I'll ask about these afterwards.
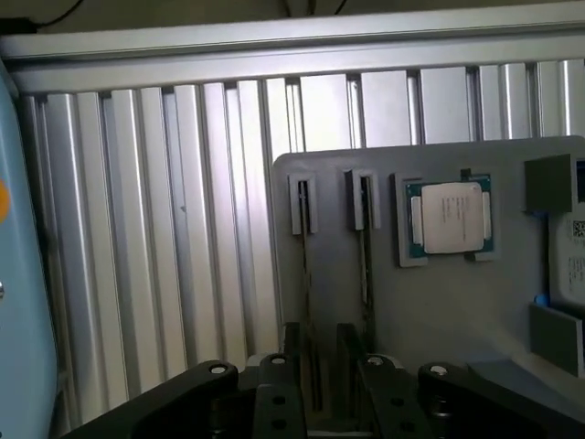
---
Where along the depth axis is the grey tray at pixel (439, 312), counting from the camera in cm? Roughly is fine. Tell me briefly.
23 centimetres or so.
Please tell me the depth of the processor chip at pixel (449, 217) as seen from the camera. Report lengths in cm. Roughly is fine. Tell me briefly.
22 centimetres or so.
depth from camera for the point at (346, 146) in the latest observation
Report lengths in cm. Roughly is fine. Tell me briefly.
Close to 23 centimetres.
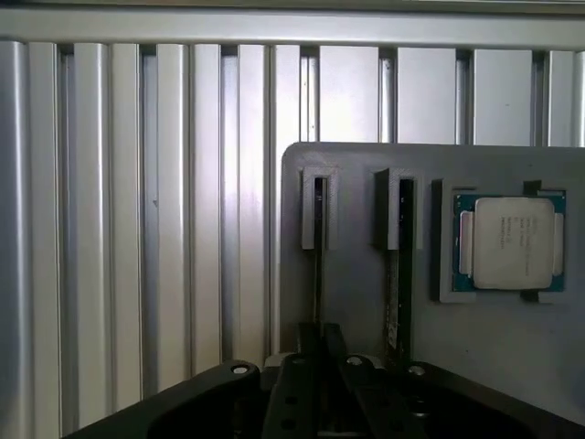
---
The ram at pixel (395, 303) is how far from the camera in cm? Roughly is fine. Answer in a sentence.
I'd say 16 centimetres.
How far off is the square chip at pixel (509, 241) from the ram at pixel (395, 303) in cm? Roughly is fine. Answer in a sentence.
My estimate is 6 centimetres.
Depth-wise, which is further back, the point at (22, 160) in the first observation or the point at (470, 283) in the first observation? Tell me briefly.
The point at (470, 283) in the first observation.
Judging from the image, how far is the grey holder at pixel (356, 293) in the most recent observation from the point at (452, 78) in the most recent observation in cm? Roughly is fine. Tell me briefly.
roughly 12 centimetres
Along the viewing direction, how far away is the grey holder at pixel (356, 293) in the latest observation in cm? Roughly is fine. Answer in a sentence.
The camera is 17 centimetres from the grey holder at pixel (356, 293) in the latest observation.
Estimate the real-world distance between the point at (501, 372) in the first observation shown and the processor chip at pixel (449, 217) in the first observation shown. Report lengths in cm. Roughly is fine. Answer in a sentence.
It's about 10 centimetres.
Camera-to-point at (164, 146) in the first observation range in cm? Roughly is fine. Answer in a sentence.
I'd estimate 23 centimetres.
